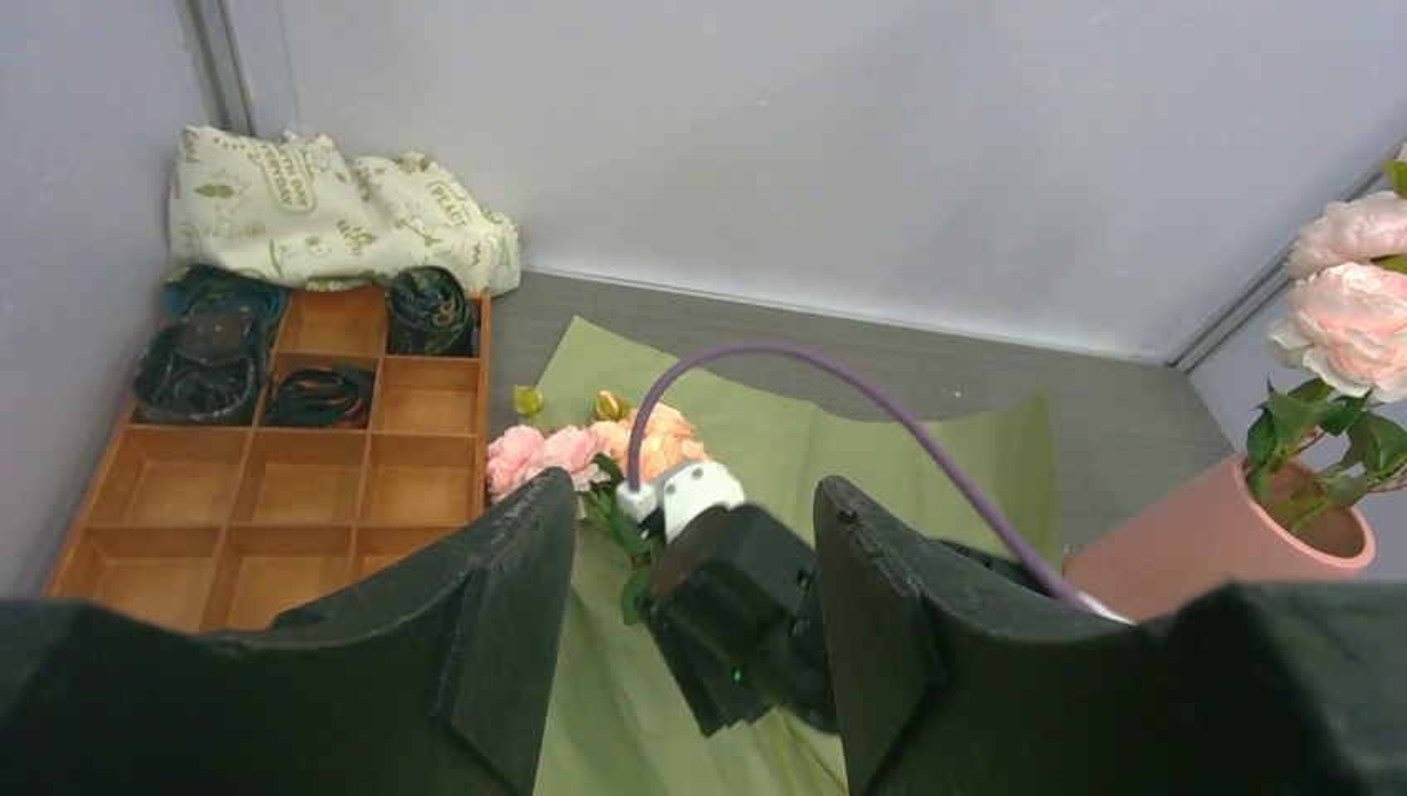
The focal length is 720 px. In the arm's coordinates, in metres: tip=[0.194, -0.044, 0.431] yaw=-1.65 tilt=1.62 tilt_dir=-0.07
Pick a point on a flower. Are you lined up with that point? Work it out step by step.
Flower: at (1341, 335)
Where the gripper would land, going straight down: below the image
Offset right in the image ≈ 0.349 m
Offset up in the image ≈ 0.184 m
Image right, in the arm's axes = (cos(yaw), sin(yaw)) = (cos(-1.65), sin(-1.65)) = (-0.079, -0.997)
Image up, in the arm's axes = (-sin(yaw), cos(yaw)) = (0.997, -0.079)
Move = offset right × image right + offset up × image up = 0.349 × (-0.079, -0.997) + 0.184 × (0.997, -0.079) = (0.156, -0.362) m
Goal = tip + move = (0.194, -0.044) + (0.156, -0.362) = (0.350, -0.406) m
Length of the move = √(0.156² + (-0.362)²) = 0.394 m
Lined up (within 0.02 m)? 0.394 ≥ 0.02, so no
